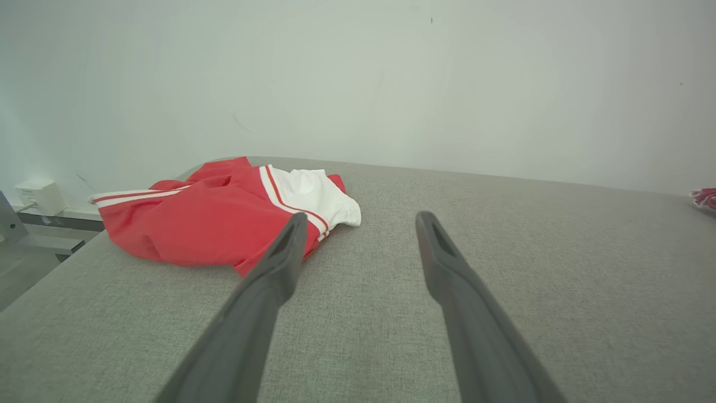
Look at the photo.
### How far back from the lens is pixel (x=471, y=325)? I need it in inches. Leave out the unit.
2.6

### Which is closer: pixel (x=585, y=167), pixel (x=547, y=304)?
pixel (x=547, y=304)

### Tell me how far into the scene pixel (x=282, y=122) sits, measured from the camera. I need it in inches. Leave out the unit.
24.0

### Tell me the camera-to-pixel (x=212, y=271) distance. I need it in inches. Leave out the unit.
9.5

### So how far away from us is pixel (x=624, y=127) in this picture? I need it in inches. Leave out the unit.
23.0

